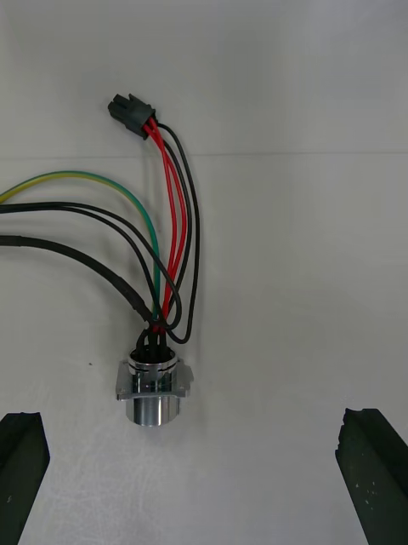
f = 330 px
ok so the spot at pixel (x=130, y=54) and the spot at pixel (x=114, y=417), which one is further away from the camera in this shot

Probably the spot at pixel (x=130, y=54).

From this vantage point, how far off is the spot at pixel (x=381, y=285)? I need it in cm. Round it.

Somewhere near 18 cm.

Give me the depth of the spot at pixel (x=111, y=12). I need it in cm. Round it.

19 cm.

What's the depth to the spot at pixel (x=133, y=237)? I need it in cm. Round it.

It's 18 cm away.

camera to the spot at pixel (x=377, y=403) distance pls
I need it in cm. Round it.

About 17 cm.

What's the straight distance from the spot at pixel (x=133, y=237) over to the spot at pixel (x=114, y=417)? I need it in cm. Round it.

It comes to 9 cm.

